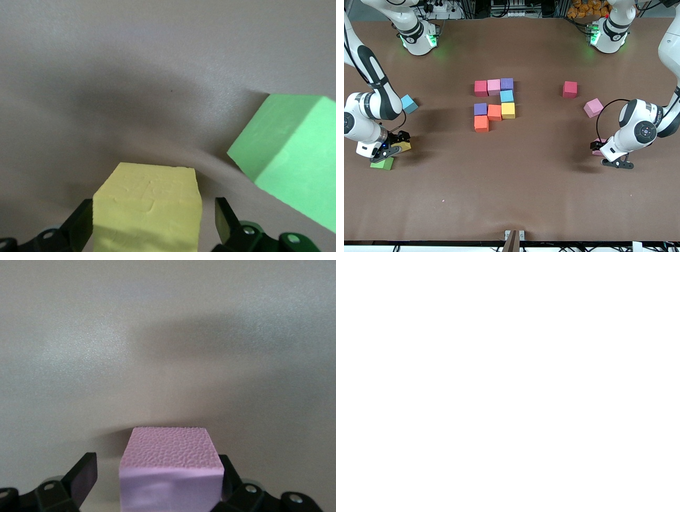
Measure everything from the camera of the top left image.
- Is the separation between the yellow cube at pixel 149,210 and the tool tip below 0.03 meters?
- No
